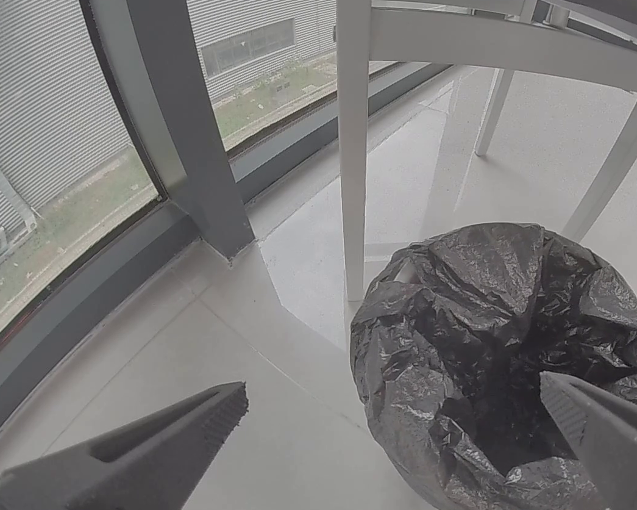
Query: Please determine whether the surface at (329, 144) is closer to the camera than the surface at (258, 493).
Result: Nope
Query: Does the surface at (397, 137) sit beyond the 40 cm mark from the camera?
Result: Yep
Query: Tell me which of the surface at (483, 369) and the surface at (274, 326) sits nearer to the lens.
Result: The surface at (483, 369).
Query: What depth would a depth sensor at the camera report for the surface at (303, 392)?
Result: 42.2 cm.
Query: How far from the camera would you say the surface at (607, 185) is?
Result: I'd say 28.5 cm.
Query: Estimate the true distance between the surface at (483, 369) and the surface at (329, 144).
Result: About 61.5 cm.
